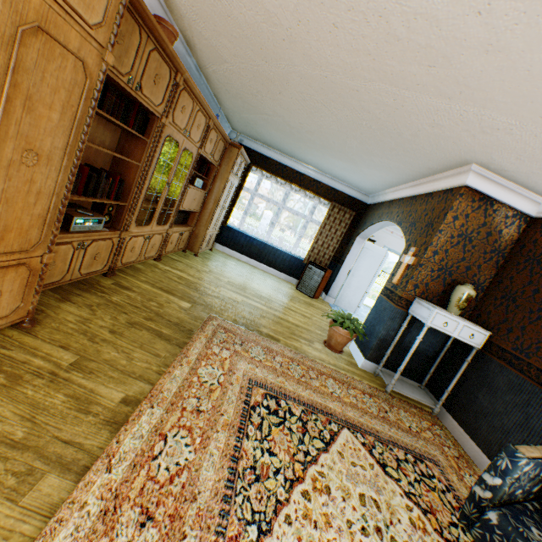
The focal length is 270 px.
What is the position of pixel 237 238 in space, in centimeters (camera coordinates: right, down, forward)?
(-99, -96, 801)

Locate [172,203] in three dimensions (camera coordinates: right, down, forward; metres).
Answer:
(-1.66, -1.13, 4.55)

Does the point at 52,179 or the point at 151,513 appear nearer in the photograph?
the point at 151,513

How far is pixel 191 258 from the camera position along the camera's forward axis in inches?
232

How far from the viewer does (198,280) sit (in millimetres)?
4742

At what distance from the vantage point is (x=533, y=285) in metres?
3.27

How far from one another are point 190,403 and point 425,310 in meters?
3.16

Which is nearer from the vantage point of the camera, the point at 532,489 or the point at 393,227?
the point at 532,489

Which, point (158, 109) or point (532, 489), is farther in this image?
point (158, 109)

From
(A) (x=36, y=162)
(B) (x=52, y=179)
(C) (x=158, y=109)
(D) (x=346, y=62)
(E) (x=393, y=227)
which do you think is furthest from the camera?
(E) (x=393, y=227)

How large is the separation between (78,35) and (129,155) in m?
1.71

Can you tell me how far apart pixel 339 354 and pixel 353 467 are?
2.30 metres

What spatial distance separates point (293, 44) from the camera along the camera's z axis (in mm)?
2793

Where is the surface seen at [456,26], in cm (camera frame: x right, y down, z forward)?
(126, -167, 185)

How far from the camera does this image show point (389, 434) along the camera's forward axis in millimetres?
2787

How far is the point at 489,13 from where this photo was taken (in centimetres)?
168

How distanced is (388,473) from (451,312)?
2.31 meters

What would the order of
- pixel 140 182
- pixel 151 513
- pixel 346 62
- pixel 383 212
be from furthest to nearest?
pixel 383 212
pixel 140 182
pixel 346 62
pixel 151 513

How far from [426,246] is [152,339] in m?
3.76

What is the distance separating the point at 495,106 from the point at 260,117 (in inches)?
160

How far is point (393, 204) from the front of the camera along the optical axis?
231 inches

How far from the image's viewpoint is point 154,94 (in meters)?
2.76

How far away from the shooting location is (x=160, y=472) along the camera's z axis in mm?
1475
